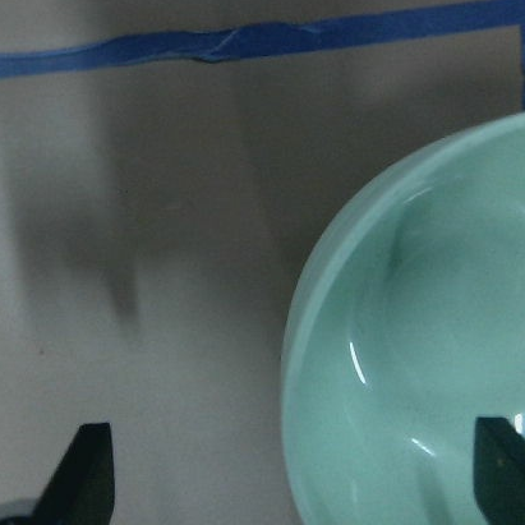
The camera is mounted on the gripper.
| fingertip centering move for the green bowl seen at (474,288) | right by 2.7 inches; up by 1.1 inches |
